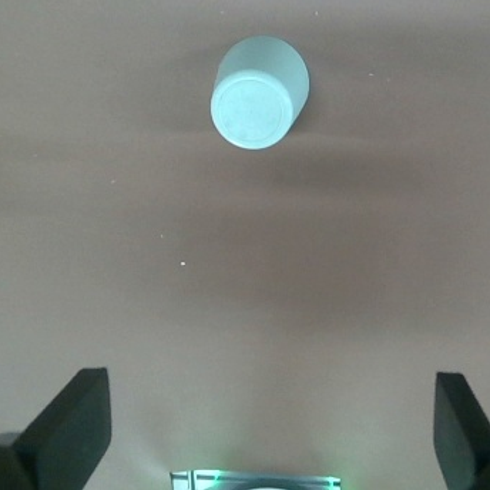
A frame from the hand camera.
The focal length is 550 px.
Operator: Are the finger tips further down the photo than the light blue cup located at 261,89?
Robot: yes
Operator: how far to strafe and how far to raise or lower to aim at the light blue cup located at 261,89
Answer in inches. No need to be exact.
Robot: left by 1, then up by 4
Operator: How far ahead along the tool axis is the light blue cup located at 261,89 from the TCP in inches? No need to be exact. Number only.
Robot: 8
